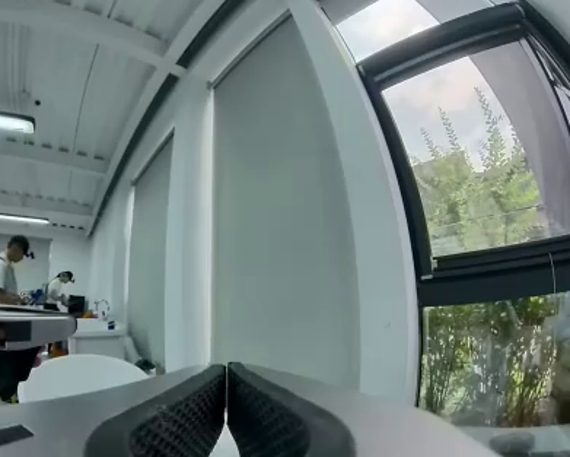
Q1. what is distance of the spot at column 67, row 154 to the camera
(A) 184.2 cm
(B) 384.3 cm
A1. A

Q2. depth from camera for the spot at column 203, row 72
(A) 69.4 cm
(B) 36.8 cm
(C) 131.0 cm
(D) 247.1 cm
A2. C

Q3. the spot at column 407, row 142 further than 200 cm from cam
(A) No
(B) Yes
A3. A

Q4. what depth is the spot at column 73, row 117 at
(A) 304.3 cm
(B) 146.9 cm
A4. B

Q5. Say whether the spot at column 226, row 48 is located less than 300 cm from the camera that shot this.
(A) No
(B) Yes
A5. B

